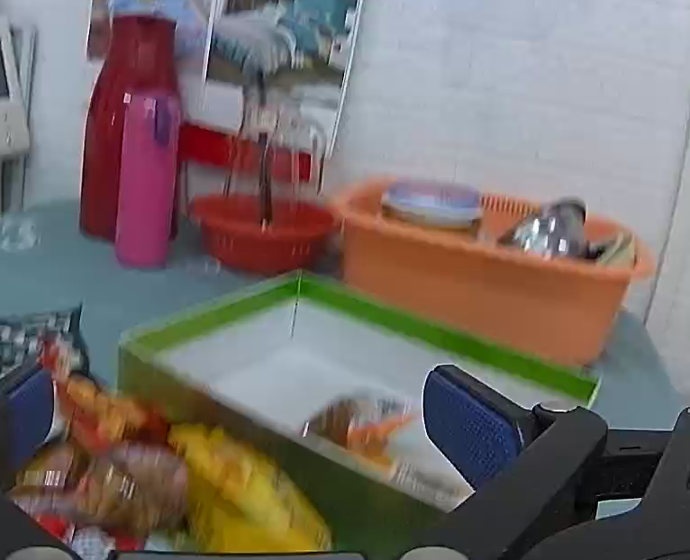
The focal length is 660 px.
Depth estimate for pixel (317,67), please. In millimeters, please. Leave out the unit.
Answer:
804
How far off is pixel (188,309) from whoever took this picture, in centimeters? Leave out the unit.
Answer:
64.7
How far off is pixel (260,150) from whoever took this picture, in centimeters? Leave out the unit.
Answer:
80.8
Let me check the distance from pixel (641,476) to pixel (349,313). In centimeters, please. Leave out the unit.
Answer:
48.4
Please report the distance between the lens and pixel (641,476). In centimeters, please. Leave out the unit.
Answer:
8.1
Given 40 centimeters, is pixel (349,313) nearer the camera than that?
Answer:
No.
